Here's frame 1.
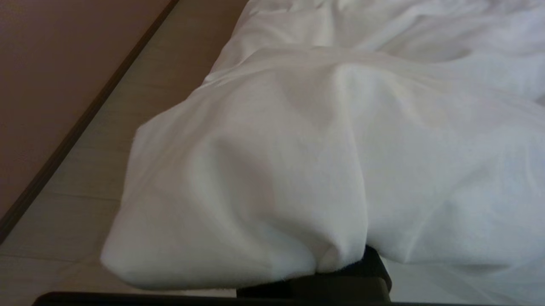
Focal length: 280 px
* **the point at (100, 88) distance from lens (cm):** 115.8
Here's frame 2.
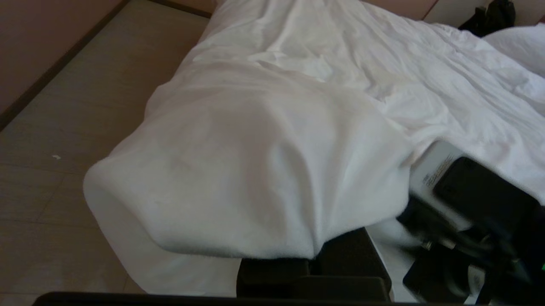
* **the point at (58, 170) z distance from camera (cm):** 98.6
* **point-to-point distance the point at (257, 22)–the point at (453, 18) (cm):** 214.1
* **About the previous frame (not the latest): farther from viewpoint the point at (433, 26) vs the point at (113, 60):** point at (113, 60)
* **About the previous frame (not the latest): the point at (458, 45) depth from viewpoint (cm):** 36.1
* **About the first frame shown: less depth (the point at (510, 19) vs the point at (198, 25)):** point at (510, 19)
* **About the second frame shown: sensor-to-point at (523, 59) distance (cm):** 149.8
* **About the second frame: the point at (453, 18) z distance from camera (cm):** 220.0
